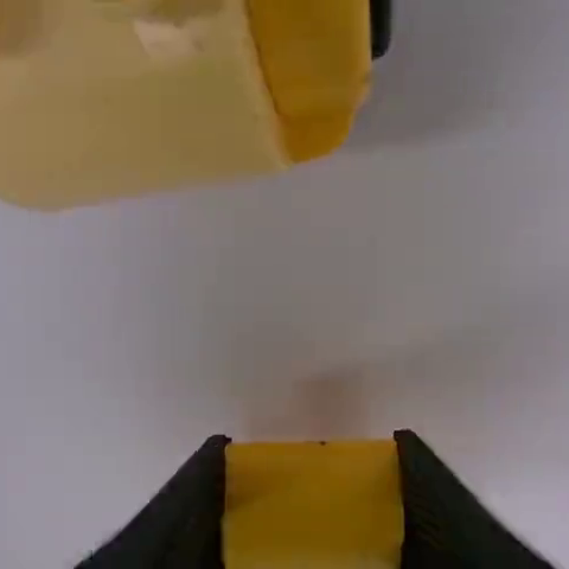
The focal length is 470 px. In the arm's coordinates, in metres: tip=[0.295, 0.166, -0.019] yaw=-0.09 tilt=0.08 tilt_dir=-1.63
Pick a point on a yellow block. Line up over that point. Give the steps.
Yellow block: at (313, 522)
Where the gripper would land: (315, 460)
Offset right in the picture: about -0.001 m
Offset up in the picture: about 0.006 m (as if seen from straight overhead; perspective puts the point's pixel below the landing spot)
Picture right, in the arm's axes = (cos(yaw), sin(yaw)) = (cos(-0.09), sin(-0.09)) = (0.996, -0.090)
Picture up, in the arm's axes = (-sin(yaw), cos(yaw)) = (0.090, 0.996)
Move = offset right * picture right + offset up * picture up = -0.001 * (0.996, -0.090) + 0.006 * (0.090, 0.996) = (0.000, 0.006) m
Goal = tip + move = (0.295, 0.166) + (0.000, 0.006) = (0.295, 0.172) m
Length of the move = sqrt(0.000^2 + 0.006^2) = 0.006 m
Already lined up (within 0.02 m)? 0.006 < 0.02, so yes
